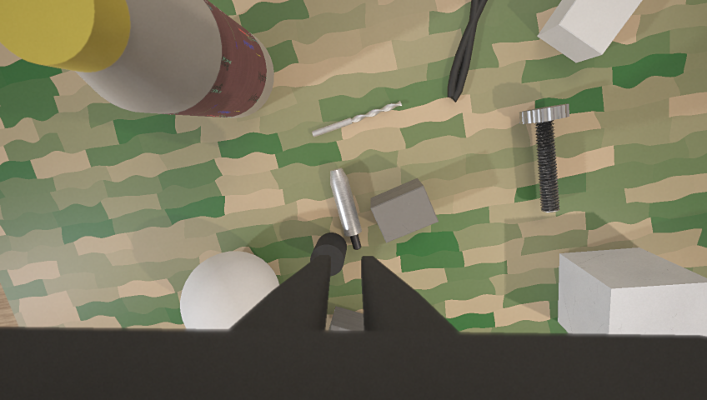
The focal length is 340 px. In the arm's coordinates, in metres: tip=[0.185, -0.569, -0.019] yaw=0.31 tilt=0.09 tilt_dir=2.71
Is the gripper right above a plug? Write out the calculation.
Plug: at (346, 206)
Spot straight below the gripper: (355, 216)
Offset right in the picture: about -0.005 m
Offset up in the picture: about 0.007 m
Picture right, in the arm's axes = (cos(yaw), sin(yaw)) = (cos(0.31), sin(0.31)) = (0.952, 0.305)
Picture up, in the arm's axes = (-sin(yaw), cos(yaw)) = (-0.305, 0.952)
Move = offset right * picture right + offset up * picture up = -0.005 * (0.952, 0.305) + 0.007 * (-0.305, 0.952) = (-0.007, 0.005) m
New position = tip + move = (0.185, -0.569) + (-0.007, 0.005) = (0.178, -0.564) m
Length of the move = sqrt((-0.007)^2 + 0.005^2) = 0.009 m
Lined up (within 0.02 m)? 0.009 < 0.02, so yes
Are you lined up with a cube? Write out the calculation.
Cube: at (629, 294)
Spot straight below the gripper: (355, 216)
Offset right in the picture: about 0.140 m
Offset up in the picture: about -0.025 m
Picture right, in the arm's axes = (cos(yaw), sin(yaw)) = (cos(0.31), sin(0.31)) = (0.952, 0.305)
Picture up, in the arm's axes = (-sin(yaw), cos(yaw)) = (-0.305, 0.952)
Move = offset right * picture right + offset up * picture up = 0.140 * (0.952, 0.305) + (-0.025) * (-0.305, 0.952) = (0.141, 0.019) m
New position = tip + move = (0.185, -0.569) + (0.141, 0.019) = (0.326, -0.550) m
Length of the move = sqrt(0.141^2 + 0.019^2) = 0.142 m
Lined up (within 0.02 m)? 0.142 >= 0.02, so no
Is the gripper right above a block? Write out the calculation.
Block: at (403, 210)
Spot straight below the gripper: (355, 216)
Offset right in the picture: about 0.027 m
Offset up in the picture: about 0.010 m
Picture right, in the arm's axes = (cos(yaw), sin(yaw)) = (cos(0.31), sin(0.31)) = (0.952, 0.305)
Picture up, in the arm's axes = (-sin(yaw), cos(yaw)) = (-0.305, 0.952)
Move = offset right * picture right + offset up * picture up = 0.027 * (0.952, 0.305) + 0.010 * (-0.305, 0.952) = (0.023, 0.018) m
New position = tip + move = (0.185, -0.569) + (0.023, 0.018) = (0.208, -0.551) m
Length of the move = sqrt(0.023^2 + 0.018^2) = 0.029 m
Lined up (within 0.02 m)? 0.029 >= 0.02, so no
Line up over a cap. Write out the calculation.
Cap: at (333, 248)
Spot straight below the gripper: (355, 216)
Offset right in the picture: about -0.012 m
Offset up in the picture: about -0.016 m
Picture right, in the arm's axes = (cos(yaw), sin(yaw)) = (cos(0.31), sin(0.31)) = (0.952, 0.305)
Picture up, in the arm's axes = (-sin(yaw), cos(yaw)) = (-0.305, 0.952)
Move = offset right * picture right + offset up * picture up = -0.012 * (0.952, 0.305) + (-0.016) * (-0.305, 0.952) = (-0.007, -0.019) m
New position = tip + move = (0.185, -0.569) + (-0.007, -0.019) = (0.178, -0.588) m
Length of the move = sqrt((-0.007)^2 + (-0.019)^2) = 0.02025 m
Lined up to begin with (within 0.02 m)? 0.02025 >= 0.02, so no
